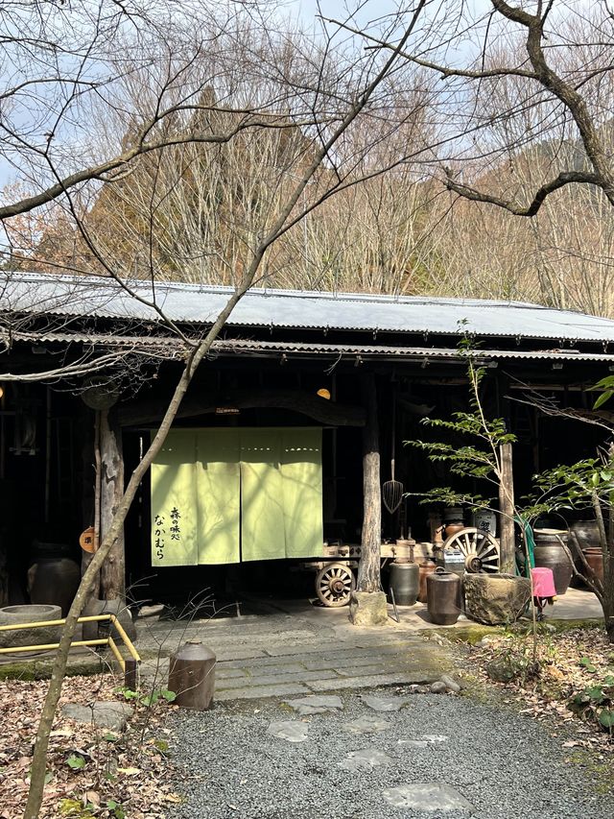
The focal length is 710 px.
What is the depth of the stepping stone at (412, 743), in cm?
509.8
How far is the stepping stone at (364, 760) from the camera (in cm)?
478.9
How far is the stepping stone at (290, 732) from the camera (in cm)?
530.5
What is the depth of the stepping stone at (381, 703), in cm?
594.9
